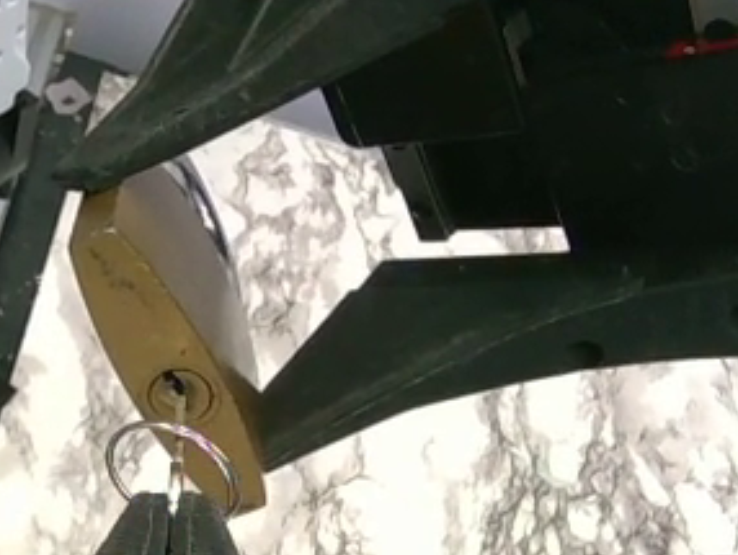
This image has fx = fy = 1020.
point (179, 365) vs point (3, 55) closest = point (179, 365)
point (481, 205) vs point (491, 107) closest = point (491, 107)
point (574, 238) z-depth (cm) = 23
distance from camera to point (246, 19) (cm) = 21
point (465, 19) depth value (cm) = 21
